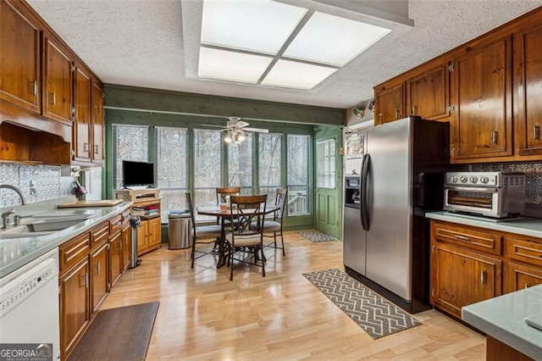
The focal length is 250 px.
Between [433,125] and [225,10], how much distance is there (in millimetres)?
2110

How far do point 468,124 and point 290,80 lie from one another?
1.93 metres

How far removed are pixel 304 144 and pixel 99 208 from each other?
13.9ft

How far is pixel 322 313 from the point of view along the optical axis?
2.35m

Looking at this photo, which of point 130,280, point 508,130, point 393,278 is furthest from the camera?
point 130,280

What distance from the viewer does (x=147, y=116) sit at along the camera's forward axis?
4617 millimetres

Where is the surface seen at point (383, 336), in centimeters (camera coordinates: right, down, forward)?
(89, 123, 202)

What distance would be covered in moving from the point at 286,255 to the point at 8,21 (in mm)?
3783

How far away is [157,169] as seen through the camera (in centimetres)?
477

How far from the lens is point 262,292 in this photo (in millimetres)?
2768

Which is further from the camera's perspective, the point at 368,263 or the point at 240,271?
the point at 240,271

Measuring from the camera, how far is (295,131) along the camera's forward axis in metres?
5.77

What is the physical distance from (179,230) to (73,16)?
3.16 meters

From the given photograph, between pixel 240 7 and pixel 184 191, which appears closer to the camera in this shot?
pixel 240 7

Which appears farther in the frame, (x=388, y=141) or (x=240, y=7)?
(x=388, y=141)

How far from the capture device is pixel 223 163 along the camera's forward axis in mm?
5176

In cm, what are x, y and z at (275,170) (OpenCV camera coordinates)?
(10, -22, 565)

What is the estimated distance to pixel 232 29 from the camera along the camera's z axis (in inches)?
78.9

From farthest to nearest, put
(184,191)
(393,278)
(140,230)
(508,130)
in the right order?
1. (184,191)
2. (140,230)
3. (393,278)
4. (508,130)

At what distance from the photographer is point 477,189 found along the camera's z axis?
2107 mm

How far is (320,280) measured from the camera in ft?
10.1

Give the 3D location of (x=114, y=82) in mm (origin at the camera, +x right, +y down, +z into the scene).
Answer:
(-2081, -1303, 3396)

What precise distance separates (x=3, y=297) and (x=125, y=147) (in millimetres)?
3929
